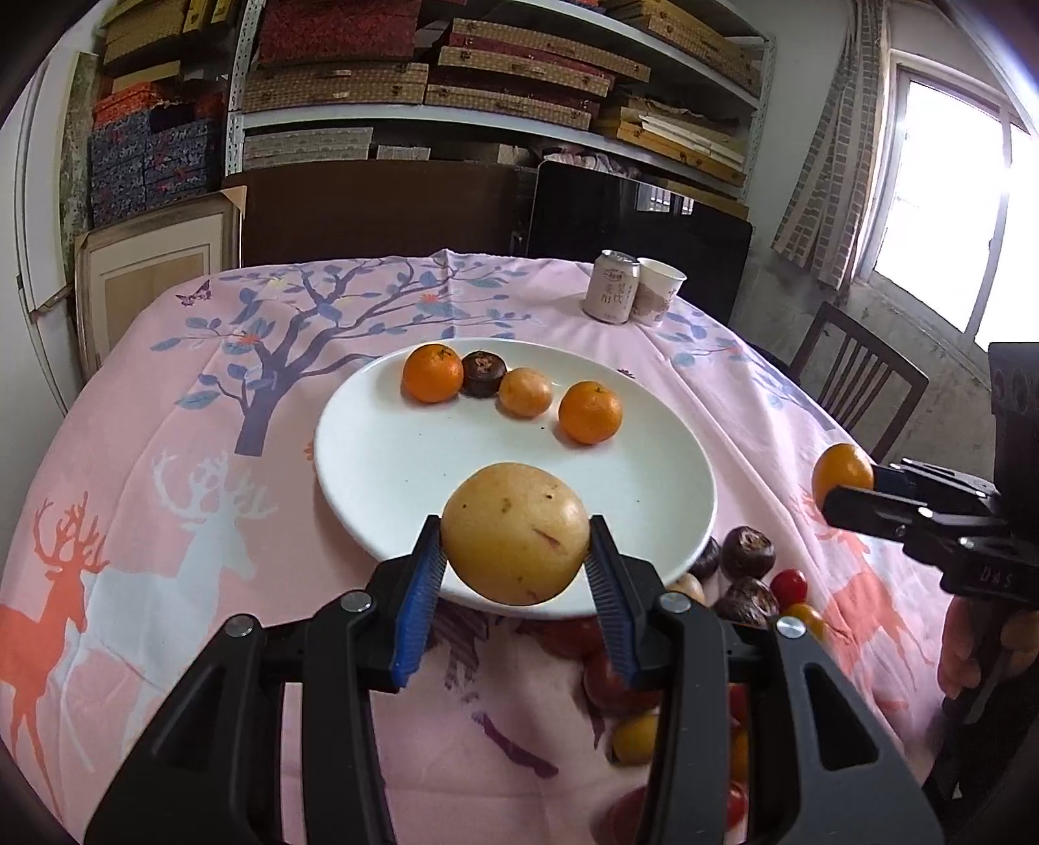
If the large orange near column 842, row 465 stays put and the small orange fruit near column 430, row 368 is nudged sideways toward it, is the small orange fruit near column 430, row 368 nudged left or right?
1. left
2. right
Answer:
2
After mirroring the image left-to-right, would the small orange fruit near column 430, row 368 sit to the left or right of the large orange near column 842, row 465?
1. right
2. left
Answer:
1
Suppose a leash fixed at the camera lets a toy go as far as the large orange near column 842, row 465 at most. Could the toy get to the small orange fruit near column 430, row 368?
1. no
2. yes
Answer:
1
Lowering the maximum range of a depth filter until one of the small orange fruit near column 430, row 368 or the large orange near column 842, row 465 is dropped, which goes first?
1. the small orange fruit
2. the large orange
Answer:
1
